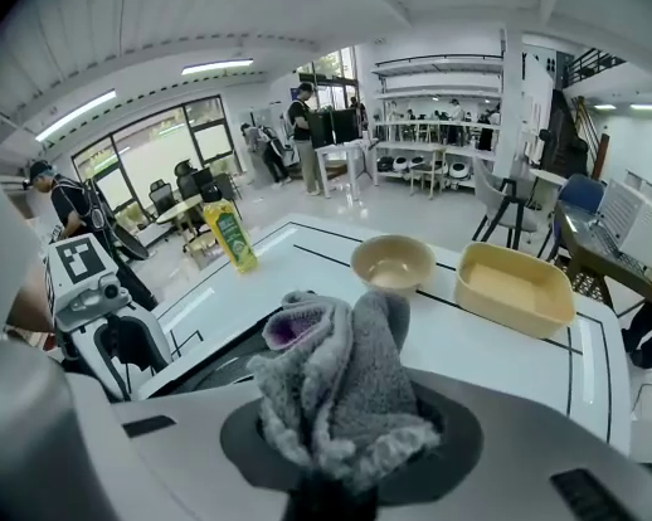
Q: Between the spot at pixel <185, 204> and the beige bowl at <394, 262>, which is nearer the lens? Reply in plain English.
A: Between the beige bowl at <394, 262> and the spot at pixel <185, 204>, the lens is nearest to the beige bowl at <394, 262>.
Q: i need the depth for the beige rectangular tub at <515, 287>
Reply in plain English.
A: From the viewpoint of this photo, the beige rectangular tub at <515, 287> is 0.201m away.
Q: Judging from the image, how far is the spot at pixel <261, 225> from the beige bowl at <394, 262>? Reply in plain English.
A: A string stretched from the spot at pixel <261, 225> to the beige bowl at <394, 262> would measure 2.769m.
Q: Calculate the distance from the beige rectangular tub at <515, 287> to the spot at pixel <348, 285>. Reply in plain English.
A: Straight-line distance, the beige rectangular tub at <515, 287> to the spot at pixel <348, 285>: 0.265m.
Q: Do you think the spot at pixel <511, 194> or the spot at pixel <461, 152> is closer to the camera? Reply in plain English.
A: Of the spot at pixel <511, 194> and the spot at pixel <461, 152>, the camera is closer to the spot at pixel <511, 194>.
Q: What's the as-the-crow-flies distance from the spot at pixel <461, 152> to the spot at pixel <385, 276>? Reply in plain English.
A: From the spot at pixel <461, 152> to the spot at pixel <385, 276> it is 2.966m.
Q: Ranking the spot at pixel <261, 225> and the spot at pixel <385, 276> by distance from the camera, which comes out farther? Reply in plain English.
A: Of the spot at pixel <261, 225> and the spot at pixel <385, 276>, the one farther from the camera is the spot at pixel <261, 225>.
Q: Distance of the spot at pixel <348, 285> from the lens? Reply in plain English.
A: The estimated depth of the spot at pixel <348, 285> from the camera is 0.298m.
